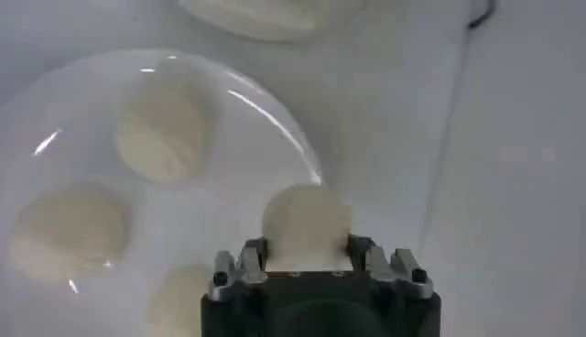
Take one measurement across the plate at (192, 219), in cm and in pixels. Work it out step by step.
Real size ≈ 20.4 cm
Edges: (160, 50), (160, 283)
Apparent size = 283 - 50 = 233 px
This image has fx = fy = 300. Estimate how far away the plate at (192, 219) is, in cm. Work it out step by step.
Depth = focal length × real size / apparent size = 300 × 20.4 / 233 = 26.3 cm
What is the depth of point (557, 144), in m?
0.38
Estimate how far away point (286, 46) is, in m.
0.30
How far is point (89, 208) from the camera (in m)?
0.25
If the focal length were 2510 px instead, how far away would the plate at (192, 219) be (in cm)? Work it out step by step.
Depth = focal length × real size / apparent size = 2510 × 20.4 / 233 = 219.8 cm
